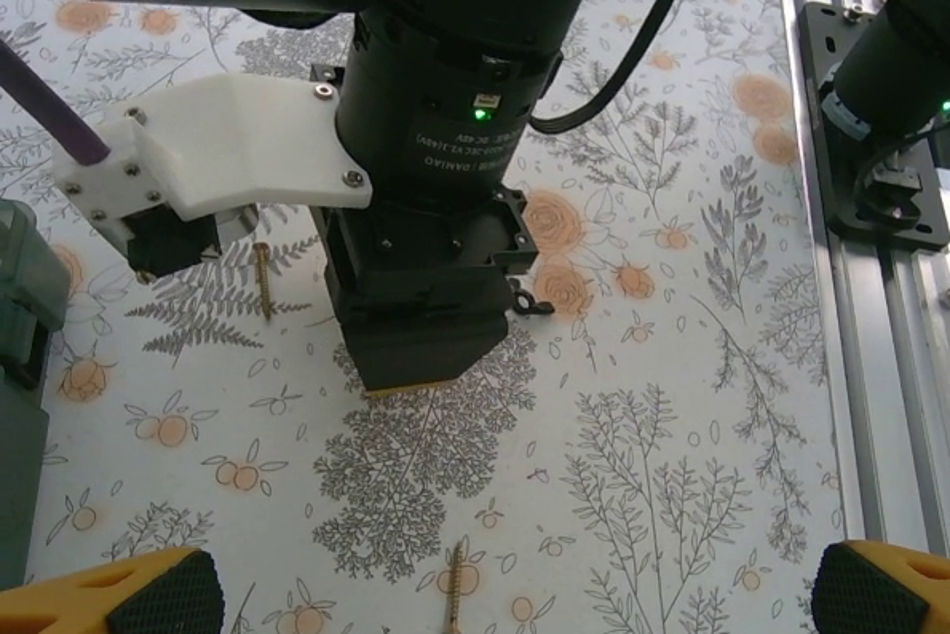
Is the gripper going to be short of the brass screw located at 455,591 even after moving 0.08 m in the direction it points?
Yes

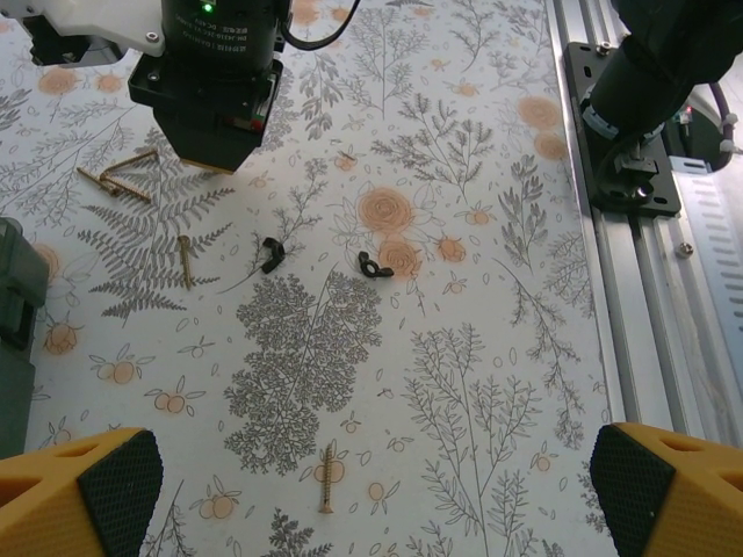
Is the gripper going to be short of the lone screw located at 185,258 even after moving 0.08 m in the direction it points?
Yes

